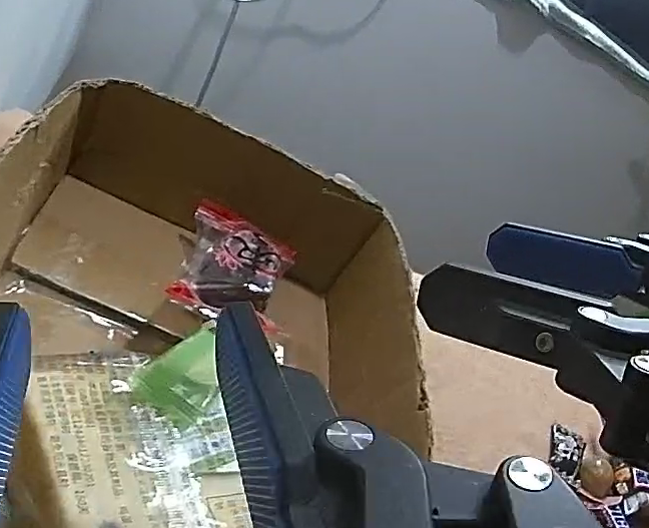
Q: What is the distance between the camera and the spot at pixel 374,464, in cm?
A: About 8.1 centimeters
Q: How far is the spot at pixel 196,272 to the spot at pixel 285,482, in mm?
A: About 192 millimeters
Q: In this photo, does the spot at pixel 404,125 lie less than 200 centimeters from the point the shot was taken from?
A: Yes
